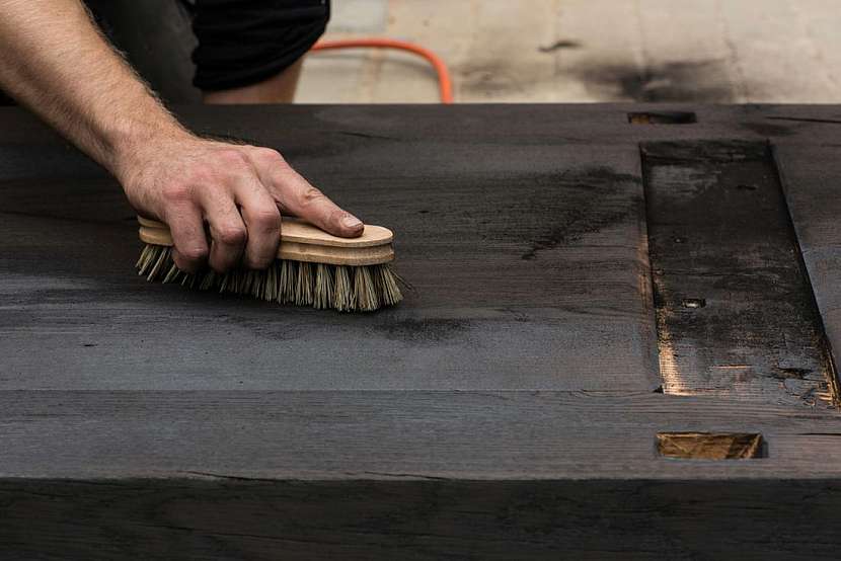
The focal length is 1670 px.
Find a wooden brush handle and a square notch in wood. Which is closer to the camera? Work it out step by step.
Wooden brush handle: pixel (307, 243), depth ≈ 130.9 cm
Square notch in wood: pixel (711, 446), depth ≈ 118.8 cm
Compare the depths: 118.8 < 130.9
Closer to the camera: square notch in wood
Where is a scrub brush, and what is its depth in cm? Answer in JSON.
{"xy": [294, 267], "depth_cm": 134.0}
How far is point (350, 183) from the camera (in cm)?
153.9
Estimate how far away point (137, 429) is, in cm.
120.4
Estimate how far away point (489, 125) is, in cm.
164.9
